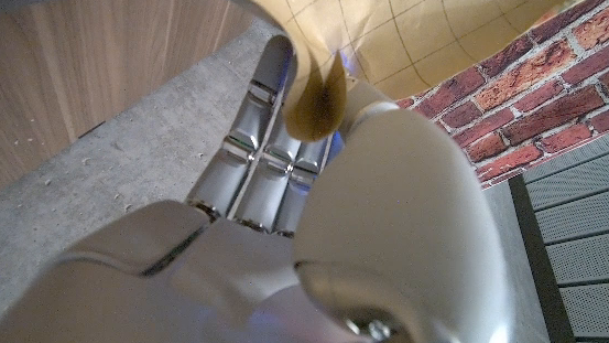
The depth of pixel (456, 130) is 0.684 m.
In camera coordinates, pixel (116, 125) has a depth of 0.432 m.
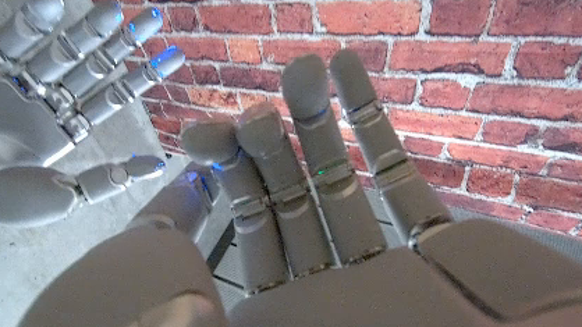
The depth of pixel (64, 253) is 0.909 m.
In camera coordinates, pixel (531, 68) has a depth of 0.570 m.
